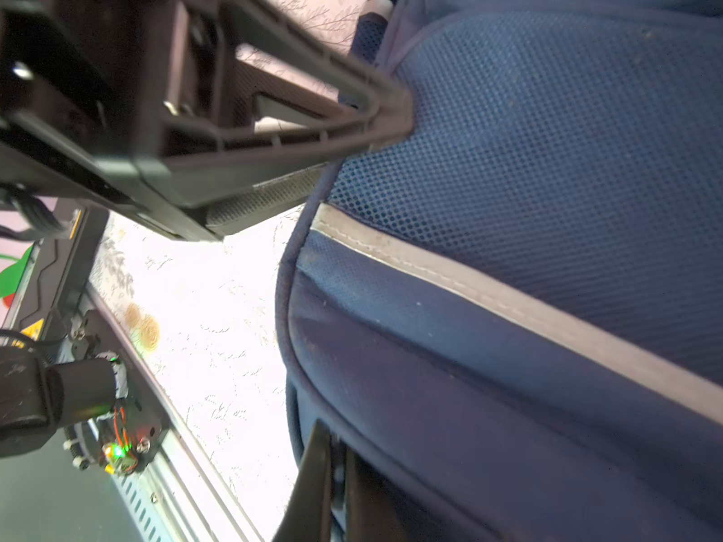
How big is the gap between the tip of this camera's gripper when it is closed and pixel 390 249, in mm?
57

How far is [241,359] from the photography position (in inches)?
11.33

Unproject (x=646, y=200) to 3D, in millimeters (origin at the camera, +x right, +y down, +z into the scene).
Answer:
(73, -17, 83)

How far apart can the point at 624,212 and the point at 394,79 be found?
72 mm

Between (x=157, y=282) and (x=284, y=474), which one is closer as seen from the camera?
(x=284, y=474)

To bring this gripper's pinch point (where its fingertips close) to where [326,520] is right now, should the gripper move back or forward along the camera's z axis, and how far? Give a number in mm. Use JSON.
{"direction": "back", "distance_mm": 34}

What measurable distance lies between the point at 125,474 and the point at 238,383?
169 millimetres

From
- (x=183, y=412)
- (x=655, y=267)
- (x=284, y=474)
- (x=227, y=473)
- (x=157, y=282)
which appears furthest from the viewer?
(x=157, y=282)

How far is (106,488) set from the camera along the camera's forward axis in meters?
0.350

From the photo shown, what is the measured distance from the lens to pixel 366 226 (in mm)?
94

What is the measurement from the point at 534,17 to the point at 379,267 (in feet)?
0.268

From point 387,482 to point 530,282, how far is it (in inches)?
2.33

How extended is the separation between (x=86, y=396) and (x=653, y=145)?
17.78 inches

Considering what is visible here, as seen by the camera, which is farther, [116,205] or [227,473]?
[227,473]

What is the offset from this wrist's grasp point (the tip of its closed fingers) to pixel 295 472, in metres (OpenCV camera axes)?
(-0.049, 0.112, 0.163)

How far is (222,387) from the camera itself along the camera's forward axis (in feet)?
0.968

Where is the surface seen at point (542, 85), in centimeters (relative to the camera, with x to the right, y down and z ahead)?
(5.0, -4.9, 8.8)

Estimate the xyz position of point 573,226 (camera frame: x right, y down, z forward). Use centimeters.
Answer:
(5.5, -1.1, 8.4)

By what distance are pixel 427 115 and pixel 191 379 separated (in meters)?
0.333

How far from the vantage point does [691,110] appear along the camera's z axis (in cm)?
8.4

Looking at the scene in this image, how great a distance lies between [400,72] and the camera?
0.315ft

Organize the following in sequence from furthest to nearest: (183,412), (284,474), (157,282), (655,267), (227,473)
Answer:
(157,282) > (183,412) > (227,473) > (284,474) > (655,267)

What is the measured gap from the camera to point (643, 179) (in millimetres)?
84

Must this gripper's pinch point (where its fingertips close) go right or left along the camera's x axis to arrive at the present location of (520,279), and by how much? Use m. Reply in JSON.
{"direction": "right", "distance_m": 0.050}

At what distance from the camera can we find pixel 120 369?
1.101 ft

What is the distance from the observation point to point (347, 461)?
0.076 meters

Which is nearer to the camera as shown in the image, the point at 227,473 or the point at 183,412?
the point at 227,473
